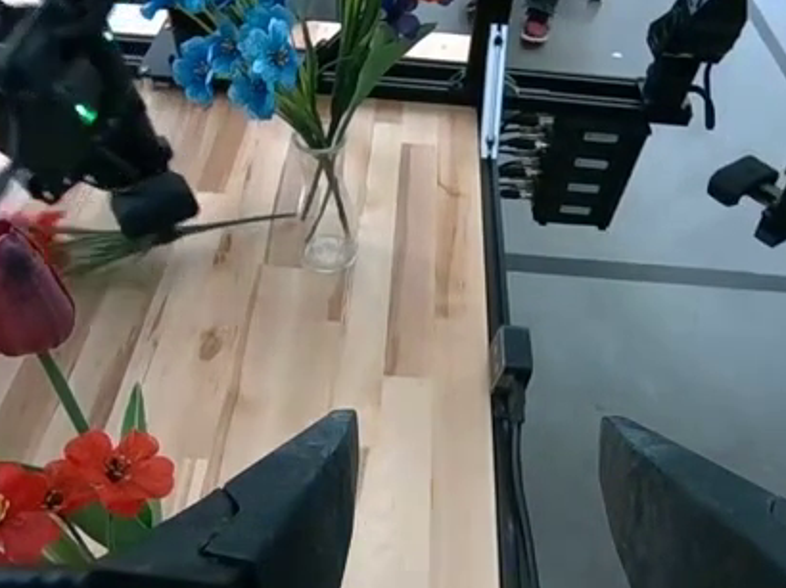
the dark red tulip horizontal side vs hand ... left
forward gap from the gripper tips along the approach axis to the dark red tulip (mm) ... 104
